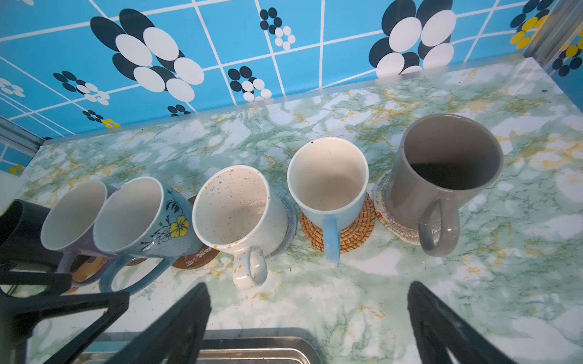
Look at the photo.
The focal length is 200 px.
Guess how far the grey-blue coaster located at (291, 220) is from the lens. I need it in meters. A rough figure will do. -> 0.30 m.
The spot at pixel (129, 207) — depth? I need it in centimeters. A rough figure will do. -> 25 cm.
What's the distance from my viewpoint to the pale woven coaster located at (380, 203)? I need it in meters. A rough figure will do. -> 0.29 m.
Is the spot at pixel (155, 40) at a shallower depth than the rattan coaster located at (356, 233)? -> No.
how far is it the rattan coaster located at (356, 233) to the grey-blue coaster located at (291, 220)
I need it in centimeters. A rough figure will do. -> 9 cm.
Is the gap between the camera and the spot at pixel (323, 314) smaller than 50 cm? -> Yes.
